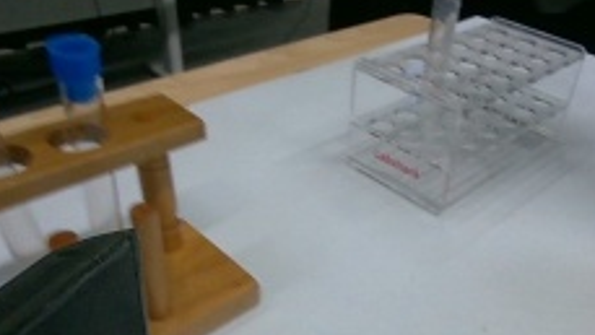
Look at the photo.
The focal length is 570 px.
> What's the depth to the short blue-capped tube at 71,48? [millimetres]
201mm
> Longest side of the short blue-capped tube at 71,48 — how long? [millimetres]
24mm
